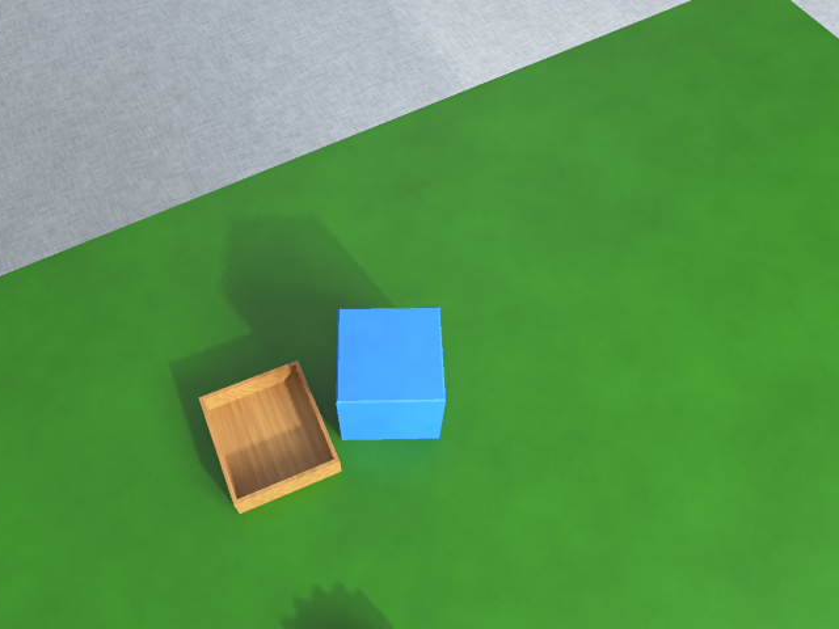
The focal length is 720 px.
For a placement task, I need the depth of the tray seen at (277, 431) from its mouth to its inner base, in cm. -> 1.5
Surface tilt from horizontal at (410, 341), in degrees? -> 0
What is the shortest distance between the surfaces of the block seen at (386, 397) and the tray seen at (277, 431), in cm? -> 0.7
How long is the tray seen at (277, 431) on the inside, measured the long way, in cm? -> 6.2
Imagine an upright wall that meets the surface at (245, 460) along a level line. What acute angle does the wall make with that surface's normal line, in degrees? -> 0
